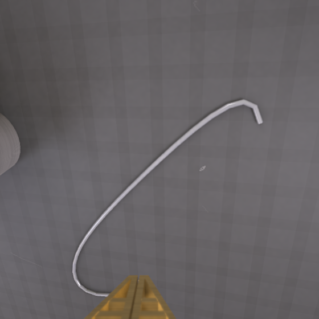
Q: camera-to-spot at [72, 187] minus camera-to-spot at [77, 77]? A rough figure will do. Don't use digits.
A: four centimetres
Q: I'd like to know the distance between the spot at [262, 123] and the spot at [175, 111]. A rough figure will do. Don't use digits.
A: six centimetres
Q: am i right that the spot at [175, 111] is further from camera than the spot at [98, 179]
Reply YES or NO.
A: NO
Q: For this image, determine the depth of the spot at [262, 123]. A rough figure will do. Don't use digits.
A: sixteen centimetres
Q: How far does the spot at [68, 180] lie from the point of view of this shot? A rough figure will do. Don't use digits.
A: twenty-one centimetres
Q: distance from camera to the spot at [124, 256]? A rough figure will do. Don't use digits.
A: twenty-three centimetres
